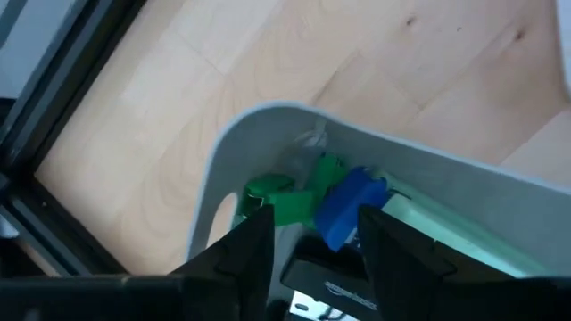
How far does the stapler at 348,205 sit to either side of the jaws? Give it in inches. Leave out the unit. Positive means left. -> -0.6
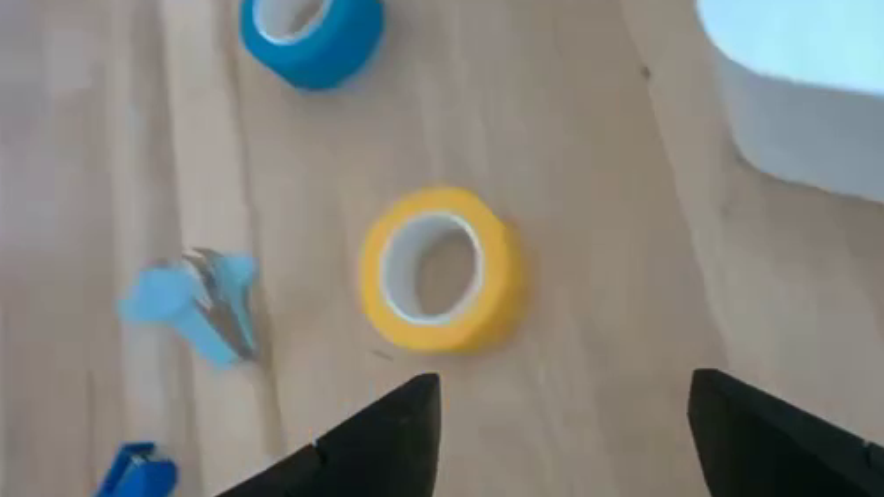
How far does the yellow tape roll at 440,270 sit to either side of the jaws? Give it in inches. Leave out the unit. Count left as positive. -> +1.5
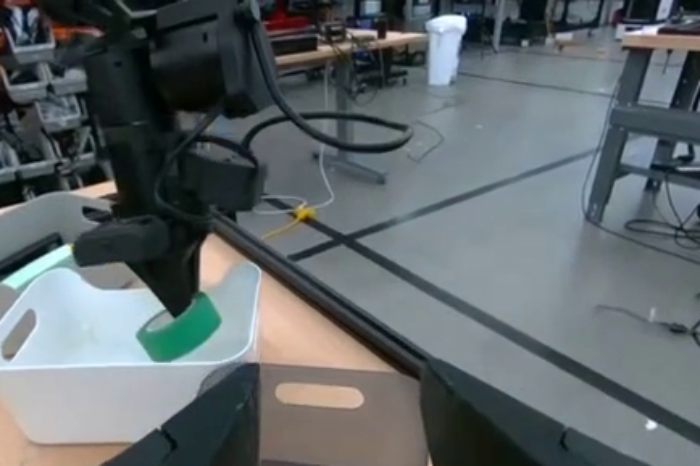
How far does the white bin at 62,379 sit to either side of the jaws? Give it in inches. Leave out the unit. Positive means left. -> +6.5
